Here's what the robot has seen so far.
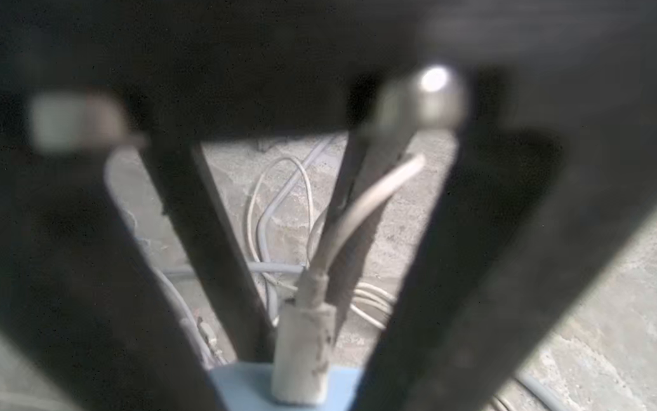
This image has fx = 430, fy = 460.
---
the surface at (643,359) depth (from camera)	10.8 inches
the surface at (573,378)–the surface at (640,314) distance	2.6 inches
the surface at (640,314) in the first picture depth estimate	11.6 inches
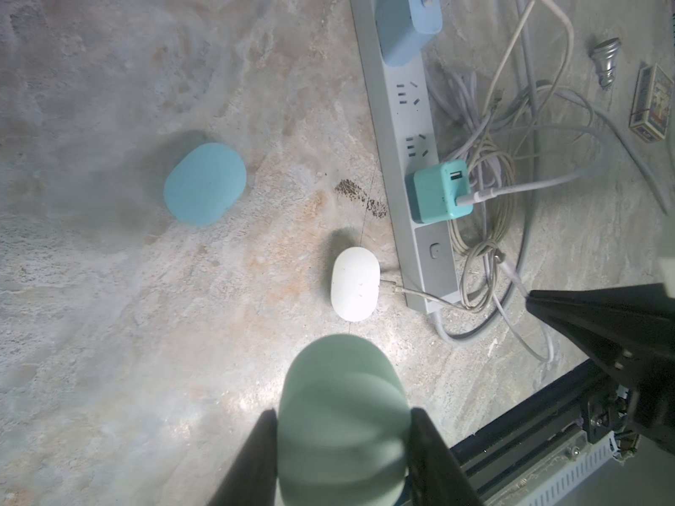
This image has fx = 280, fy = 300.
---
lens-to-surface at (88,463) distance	7.8 inches
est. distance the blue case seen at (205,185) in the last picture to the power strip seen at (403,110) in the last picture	6.8 inches
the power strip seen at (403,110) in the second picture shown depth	9.8 inches
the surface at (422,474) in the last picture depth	2.9 inches
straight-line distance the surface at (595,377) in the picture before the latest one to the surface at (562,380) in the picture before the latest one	0.7 inches
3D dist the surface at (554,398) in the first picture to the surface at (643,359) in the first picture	2.4 inches
